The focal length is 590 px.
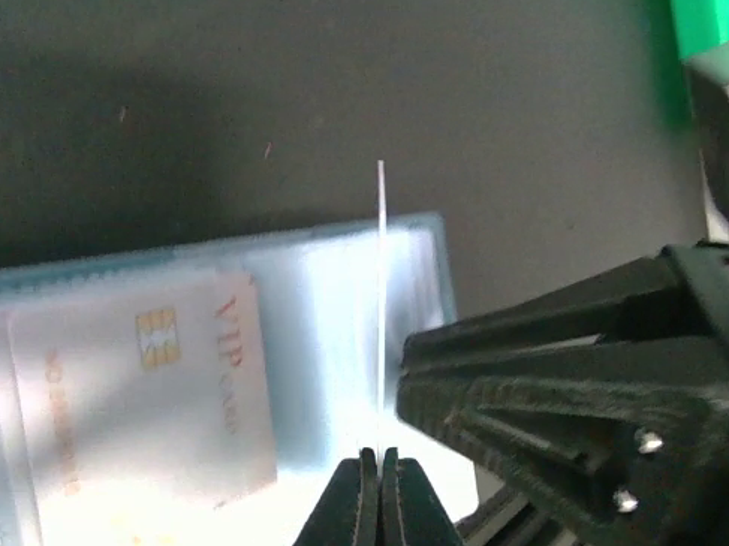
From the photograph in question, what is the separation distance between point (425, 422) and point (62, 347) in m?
0.092

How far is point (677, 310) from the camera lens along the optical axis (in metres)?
0.157

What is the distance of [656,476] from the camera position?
0.133 meters

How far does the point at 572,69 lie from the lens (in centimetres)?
28.1

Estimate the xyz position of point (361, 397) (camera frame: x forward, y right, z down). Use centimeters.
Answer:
(16.1, -0.1, 3.4)

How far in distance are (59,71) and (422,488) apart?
10.6 cm

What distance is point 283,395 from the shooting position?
14.4cm

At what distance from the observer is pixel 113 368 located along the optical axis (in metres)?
0.115

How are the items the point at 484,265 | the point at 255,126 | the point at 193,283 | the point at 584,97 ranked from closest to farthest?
the point at 193,283
the point at 255,126
the point at 484,265
the point at 584,97

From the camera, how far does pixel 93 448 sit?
112 millimetres

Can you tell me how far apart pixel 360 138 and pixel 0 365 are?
0.114 m

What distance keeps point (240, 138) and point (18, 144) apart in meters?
0.051

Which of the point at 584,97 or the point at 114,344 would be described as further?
the point at 584,97

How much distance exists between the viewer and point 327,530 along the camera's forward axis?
6.6 centimetres

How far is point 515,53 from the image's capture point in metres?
0.244

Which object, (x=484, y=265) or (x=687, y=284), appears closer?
(x=687, y=284)

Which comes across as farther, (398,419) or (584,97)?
(584,97)

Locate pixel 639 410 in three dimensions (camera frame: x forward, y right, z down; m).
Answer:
(0.129, 0.062, 0.031)

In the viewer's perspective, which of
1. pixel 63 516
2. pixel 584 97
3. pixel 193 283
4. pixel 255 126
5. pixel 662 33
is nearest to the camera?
pixel 63 516

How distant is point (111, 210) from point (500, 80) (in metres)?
0.167

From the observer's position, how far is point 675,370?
127 mm

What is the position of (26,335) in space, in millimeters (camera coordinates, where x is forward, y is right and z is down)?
(105, -60, 11)

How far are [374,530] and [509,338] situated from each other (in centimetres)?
10.7
